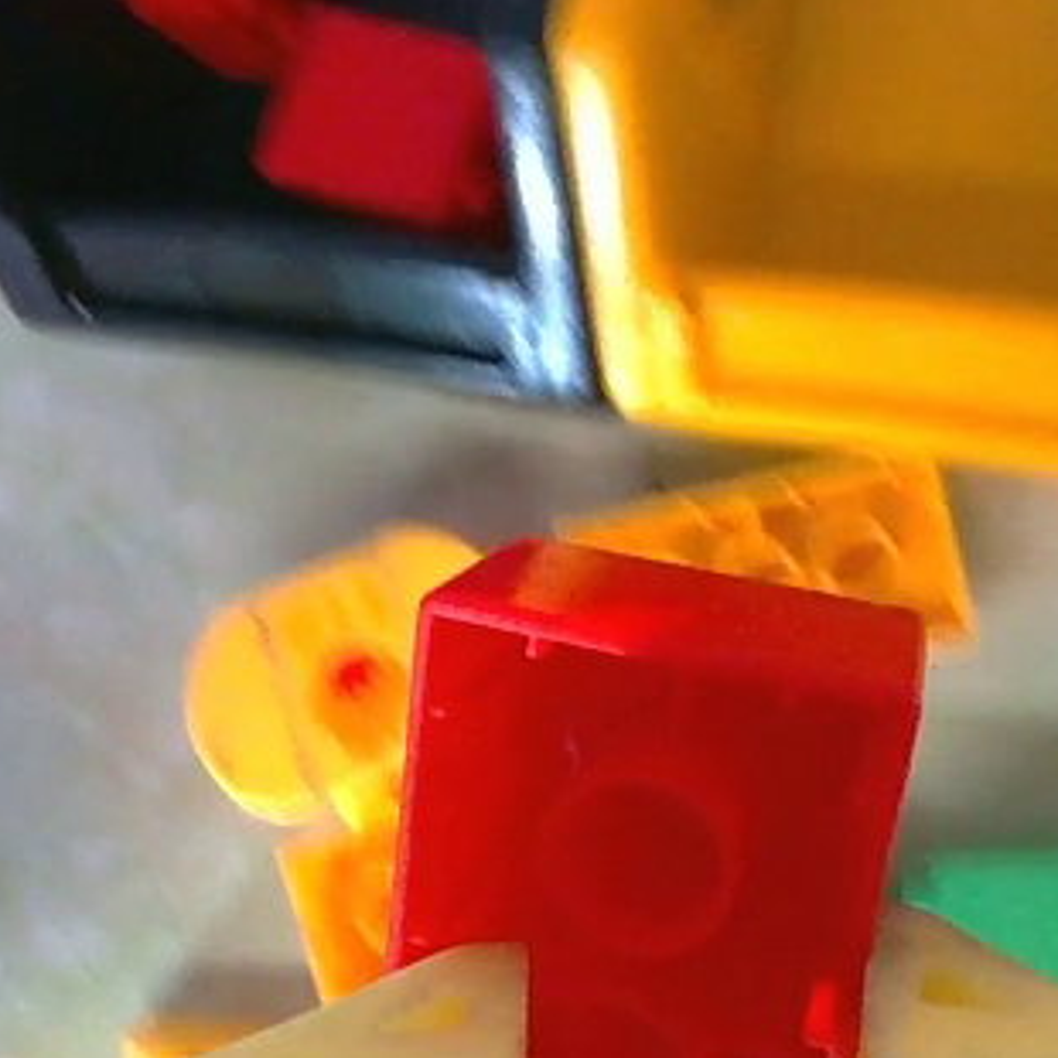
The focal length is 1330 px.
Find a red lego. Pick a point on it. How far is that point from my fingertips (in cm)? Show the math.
Where the fingertips would meet: pixel (686, 1000), depth: about 9.3 cm
Red lego: pixel (656, 749), depth: about 8.1 cm
Ahead = object depth - fingertip depth = 8.1 - 9.3 = -1.2 cm
Right of the fingertips: about -0.2 cm
Down from the fingertips: about -2.0 cm
Straight-line distance = sqrt(ahead^2 + right^2 + down^2) = sqrt((-1.2)^2 + (-0.2)^2 + (-2.0)^2) = 2.3 cm
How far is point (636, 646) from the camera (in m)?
0.081
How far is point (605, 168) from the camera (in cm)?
18.5
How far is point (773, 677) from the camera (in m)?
0.079
